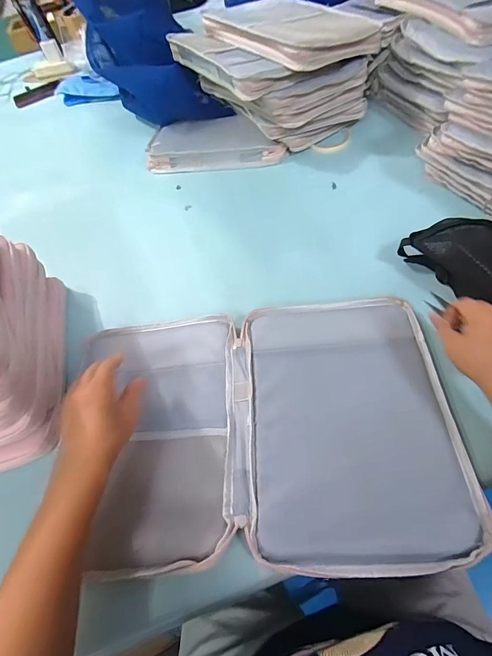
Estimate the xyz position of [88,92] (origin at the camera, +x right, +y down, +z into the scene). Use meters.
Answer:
(-0.439, -0.657, 0.978)

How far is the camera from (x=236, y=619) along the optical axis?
0.421 metres

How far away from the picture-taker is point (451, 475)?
335 mm

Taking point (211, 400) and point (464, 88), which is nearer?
point (211, 400)

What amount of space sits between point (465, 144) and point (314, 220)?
238 mm

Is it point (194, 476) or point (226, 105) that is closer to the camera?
point (194, 476)

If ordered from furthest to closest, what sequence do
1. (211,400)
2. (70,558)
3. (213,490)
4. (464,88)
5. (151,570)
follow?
(464,88)
(211,400)
(213,490)
(151,570)
(70,558)

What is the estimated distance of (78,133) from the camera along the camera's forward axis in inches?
35.32

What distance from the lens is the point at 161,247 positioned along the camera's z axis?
0.626m

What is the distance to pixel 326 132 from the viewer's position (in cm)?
70.2

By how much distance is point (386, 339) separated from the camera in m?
0.431

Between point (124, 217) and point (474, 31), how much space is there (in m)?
0.704

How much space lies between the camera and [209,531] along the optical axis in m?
0.332

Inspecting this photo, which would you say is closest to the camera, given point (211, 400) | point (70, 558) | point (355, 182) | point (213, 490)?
point (70, 558)

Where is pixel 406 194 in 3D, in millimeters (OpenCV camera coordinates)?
(273, -225, 576)

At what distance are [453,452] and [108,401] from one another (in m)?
0.359

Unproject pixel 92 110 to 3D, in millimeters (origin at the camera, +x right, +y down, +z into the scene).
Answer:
(-411, -581, 937)

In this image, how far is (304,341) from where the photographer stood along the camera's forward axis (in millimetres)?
449

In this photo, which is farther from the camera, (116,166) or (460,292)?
(116,166)

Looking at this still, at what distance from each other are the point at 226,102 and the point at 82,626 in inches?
35.83

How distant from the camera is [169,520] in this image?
347 mm

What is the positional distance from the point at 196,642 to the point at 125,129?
1.043m

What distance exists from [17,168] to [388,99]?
86.1 centimetres
